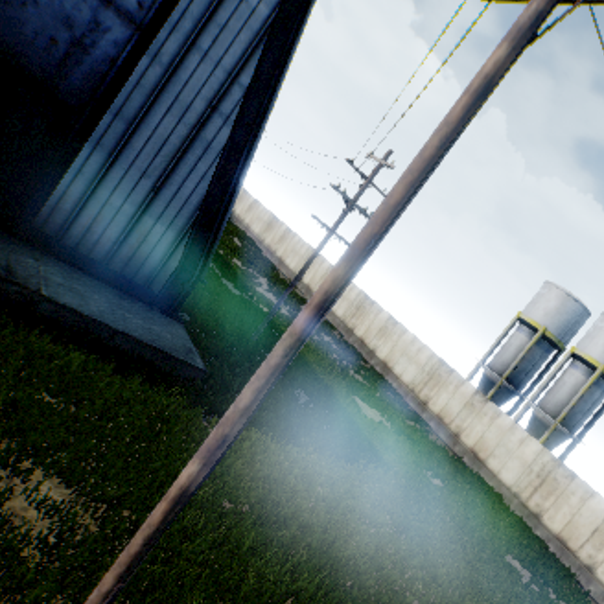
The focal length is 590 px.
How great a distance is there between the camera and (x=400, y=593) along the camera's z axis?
40.5 ft

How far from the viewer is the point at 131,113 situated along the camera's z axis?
1705 cm

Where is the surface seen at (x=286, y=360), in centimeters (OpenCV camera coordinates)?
(-12, 56, 554)

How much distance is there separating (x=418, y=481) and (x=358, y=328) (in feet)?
80.7

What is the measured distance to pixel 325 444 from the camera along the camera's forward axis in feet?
60.9

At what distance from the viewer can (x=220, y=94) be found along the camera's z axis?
17580 mm

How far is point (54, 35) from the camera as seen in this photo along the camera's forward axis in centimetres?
1593

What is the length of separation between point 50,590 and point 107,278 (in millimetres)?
12242

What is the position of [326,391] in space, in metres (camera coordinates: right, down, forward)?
(1.15, 3.94, 25.29)

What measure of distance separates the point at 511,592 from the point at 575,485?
1142cm

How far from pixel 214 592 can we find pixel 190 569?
49 centimetres

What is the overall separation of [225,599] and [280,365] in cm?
548

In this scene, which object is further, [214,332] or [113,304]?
[214,332]

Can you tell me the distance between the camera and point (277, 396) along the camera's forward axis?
65.6 feet

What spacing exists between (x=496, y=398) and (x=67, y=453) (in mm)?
35895

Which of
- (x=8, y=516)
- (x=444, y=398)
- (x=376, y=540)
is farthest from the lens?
(x=444, y=398)

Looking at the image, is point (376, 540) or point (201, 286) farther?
point (201, 286)

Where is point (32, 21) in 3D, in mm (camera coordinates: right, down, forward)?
(-5912, -6200, 15701)

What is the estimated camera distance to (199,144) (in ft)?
58.7

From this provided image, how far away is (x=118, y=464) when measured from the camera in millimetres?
10664

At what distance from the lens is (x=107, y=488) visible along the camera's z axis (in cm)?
1007

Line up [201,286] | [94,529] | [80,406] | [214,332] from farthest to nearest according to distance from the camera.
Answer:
1. [201,286]
2. [214,332]
3. [80,406]
4. [94,529]
